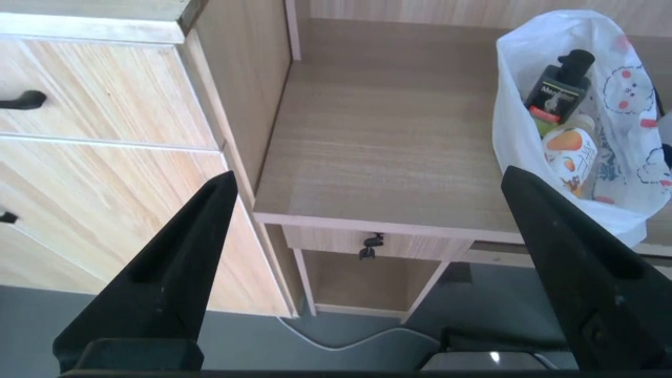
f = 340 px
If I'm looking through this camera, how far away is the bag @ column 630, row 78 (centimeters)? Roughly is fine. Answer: 47
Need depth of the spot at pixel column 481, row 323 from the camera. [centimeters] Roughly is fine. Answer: 102
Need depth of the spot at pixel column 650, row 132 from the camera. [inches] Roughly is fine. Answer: 17
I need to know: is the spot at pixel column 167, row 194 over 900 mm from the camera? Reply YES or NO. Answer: NO
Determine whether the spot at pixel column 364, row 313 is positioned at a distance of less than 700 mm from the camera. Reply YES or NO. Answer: NO
